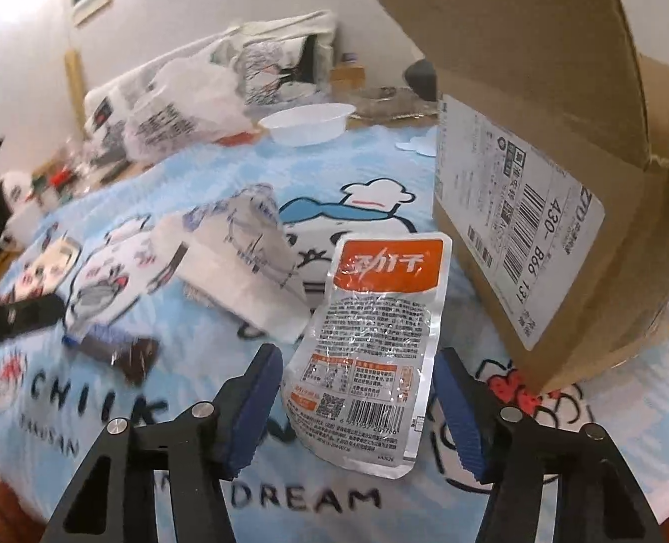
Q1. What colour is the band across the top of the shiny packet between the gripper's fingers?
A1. The band is orange.

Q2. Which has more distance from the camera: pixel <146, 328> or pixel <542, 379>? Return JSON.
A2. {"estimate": "pixel <146, 328>"}

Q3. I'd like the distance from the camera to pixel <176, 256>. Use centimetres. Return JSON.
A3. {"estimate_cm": 14.4}

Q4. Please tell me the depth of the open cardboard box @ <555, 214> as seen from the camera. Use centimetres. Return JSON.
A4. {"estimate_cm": 8.2}

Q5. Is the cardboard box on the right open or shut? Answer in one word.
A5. Open

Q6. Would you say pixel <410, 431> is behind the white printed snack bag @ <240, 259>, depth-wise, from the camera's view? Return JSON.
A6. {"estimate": false}

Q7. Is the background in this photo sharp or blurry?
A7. Somewhat blurry

